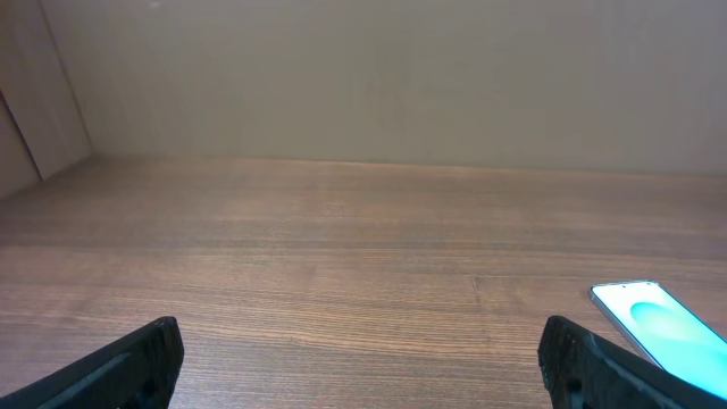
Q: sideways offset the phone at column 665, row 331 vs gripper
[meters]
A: 0.25 meters to the right
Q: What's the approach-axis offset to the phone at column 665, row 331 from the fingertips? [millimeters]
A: 159 millimeters
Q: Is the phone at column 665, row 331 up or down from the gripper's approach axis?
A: down
